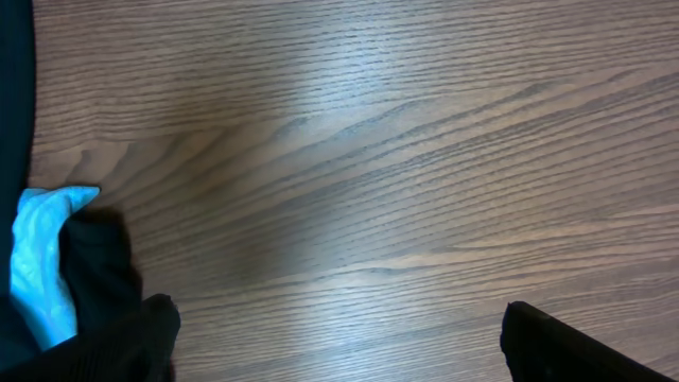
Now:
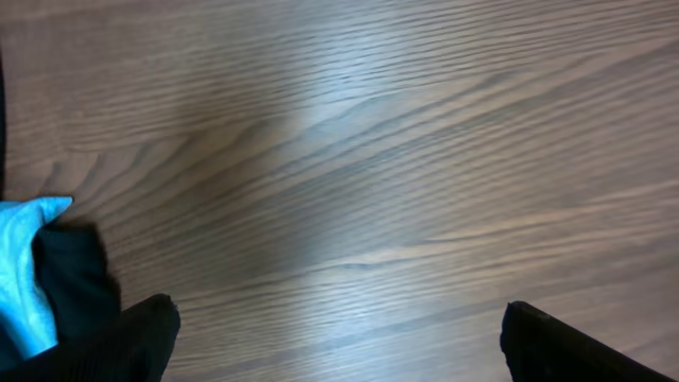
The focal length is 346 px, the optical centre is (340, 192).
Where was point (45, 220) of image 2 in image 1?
[72, 210]
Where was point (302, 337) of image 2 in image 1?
[322, 340]
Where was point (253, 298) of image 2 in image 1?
[275, 298]
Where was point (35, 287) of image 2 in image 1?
[59, 278]
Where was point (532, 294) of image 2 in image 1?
[554, 306]
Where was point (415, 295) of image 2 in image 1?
[438, 302]
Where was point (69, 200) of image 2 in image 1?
[96, 190]
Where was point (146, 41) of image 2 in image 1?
[186, 31]
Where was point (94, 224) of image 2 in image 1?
[121, 216]
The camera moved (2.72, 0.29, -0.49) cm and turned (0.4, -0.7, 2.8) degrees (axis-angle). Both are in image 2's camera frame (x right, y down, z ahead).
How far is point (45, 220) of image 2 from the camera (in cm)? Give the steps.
In image 1: (72, 210)
Lens distortion: small
With the camera's turn undone = (72, 210) rotated by (-0.4, 0.7, -2.8) degrees = (80, 225)
Shift in x = 80 - 45 = 35 px
Pixels from centre = 80 - 340 = -260 px
Depth = (focal length × move right - pixels from centre × move ahead) / shift = (346 × 2.72 - (-260) × (-0.49)) / 35 = (941.12 - 127.4) / 35 = 813.72 / 35 = 23.2 cm
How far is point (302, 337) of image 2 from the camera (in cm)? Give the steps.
In image 1: (322, 340)
Lens distortion: small
With the camera's turn undone = (322, 340) rotated by (-0.4, 0.7, -2.8) degrees = (334, 343)
Shift in x = 334 - 302 = 32 px
Pixels from centre = 334 - 340 = -6 px
Depth = (focal length × move right - pixels from centre × move ahead) / shift = (346 × 2.72 - (-6) × (-0.49)) / 32 = (941.12 - 2.94) / 32 = 938.18 / 32 = 29.3 cm
